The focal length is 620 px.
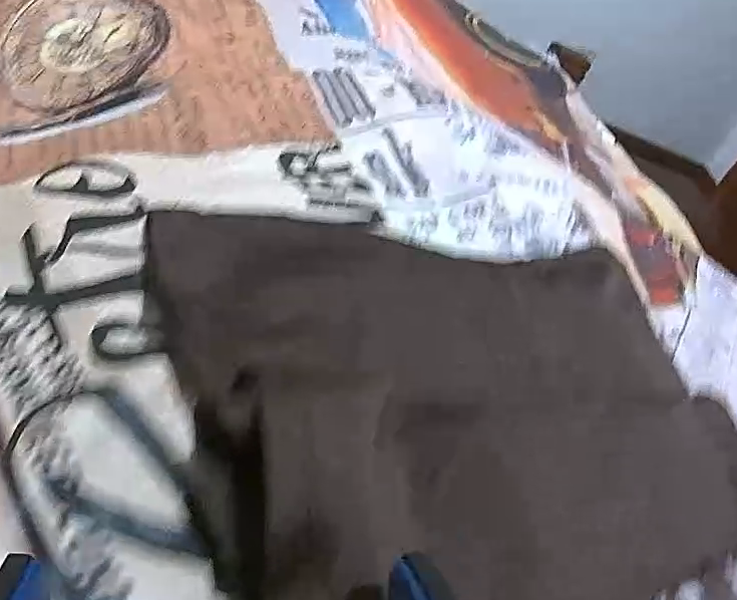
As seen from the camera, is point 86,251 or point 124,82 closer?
point 86,251

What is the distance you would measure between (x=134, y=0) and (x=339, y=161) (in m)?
0.22

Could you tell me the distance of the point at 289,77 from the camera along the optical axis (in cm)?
40.7

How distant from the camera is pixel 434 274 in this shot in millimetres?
269

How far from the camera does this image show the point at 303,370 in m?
0.20

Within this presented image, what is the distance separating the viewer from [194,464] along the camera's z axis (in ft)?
0.61

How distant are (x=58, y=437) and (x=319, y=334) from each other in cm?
9.7

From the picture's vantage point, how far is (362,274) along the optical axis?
25.2 centimetres

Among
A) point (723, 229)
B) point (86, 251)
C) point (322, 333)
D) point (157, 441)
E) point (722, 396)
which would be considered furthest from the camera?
point (723, 229)

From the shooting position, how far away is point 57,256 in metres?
0.26

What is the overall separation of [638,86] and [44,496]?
2.08 m

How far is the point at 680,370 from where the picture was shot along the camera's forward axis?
0.33 metres

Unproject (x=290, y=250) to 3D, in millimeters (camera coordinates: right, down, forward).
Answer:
(-31, -20, 251)

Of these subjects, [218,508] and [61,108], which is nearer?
[218,508]

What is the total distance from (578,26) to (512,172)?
1509mm

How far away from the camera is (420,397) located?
0.691 ft

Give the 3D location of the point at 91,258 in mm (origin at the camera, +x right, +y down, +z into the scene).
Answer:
(-123, -22, 259)

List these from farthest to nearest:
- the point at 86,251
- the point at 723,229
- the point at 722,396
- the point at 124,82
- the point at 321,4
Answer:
1. the point at 723,229
2. the point at 321,4
3. the point at 124,82
4. the point at 722,396
5. the point at 86,251

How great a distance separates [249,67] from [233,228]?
206 millimetres

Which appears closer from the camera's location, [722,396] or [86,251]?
[86,251]

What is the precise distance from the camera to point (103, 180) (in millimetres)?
303

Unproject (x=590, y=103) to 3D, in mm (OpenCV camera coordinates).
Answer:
(734, -641, 1834)

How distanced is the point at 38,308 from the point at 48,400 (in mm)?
61
